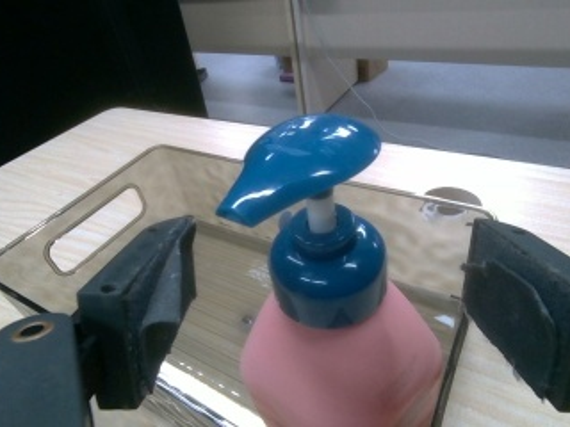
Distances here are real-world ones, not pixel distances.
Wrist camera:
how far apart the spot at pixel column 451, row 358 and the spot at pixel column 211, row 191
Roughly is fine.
About 23 centimeters apart.
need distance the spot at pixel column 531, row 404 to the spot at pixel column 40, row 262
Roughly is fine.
They're about 31 centimeters apart.
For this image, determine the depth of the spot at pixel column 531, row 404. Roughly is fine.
About 20 centimeters.
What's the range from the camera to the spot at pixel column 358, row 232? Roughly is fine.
About 12 centimeters.
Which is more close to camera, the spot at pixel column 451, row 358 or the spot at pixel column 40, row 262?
The spot at pixel column 451, row 358 is in front.
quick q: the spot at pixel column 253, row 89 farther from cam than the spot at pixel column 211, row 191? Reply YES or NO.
YES
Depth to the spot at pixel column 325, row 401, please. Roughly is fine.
Maybe 12 centimeters.
